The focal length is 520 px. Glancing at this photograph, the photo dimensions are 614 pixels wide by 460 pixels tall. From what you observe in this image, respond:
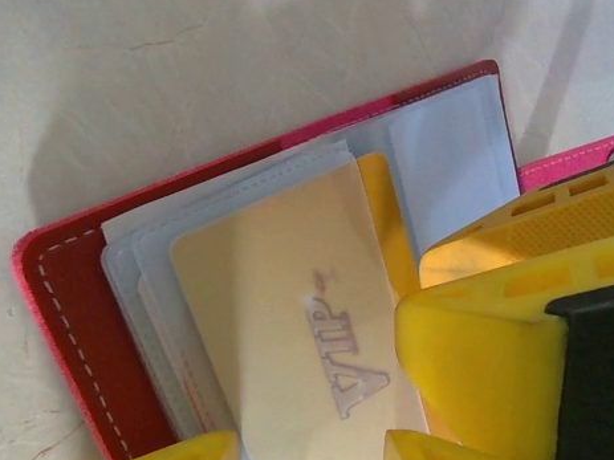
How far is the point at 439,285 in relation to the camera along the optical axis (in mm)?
96

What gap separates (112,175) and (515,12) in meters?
0.171

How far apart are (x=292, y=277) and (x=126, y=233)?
3.3cm

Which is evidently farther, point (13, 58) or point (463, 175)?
point (463, 175)

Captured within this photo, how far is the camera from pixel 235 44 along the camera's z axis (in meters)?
0.109

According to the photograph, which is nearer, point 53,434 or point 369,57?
point 53,434

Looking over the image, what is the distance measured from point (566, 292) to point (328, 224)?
0.158ft

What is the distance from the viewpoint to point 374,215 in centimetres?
11.6

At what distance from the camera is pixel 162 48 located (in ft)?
0.321

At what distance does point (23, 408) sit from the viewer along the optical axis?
79 millimetres

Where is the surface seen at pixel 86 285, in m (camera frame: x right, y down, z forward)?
(-0.036, 0.009, 0.084)

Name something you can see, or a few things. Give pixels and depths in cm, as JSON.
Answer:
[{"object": "card holder", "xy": [69, 301], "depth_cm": 8.3}]

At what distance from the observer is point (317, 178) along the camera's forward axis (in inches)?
4.15

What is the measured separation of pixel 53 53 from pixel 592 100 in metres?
0.252

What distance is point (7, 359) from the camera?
0.078m

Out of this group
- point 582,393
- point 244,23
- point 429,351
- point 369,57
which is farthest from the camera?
point 369,57

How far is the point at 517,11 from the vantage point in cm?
20.1

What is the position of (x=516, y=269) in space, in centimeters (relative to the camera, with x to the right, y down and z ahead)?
(3.5, 0.7, 8.7)
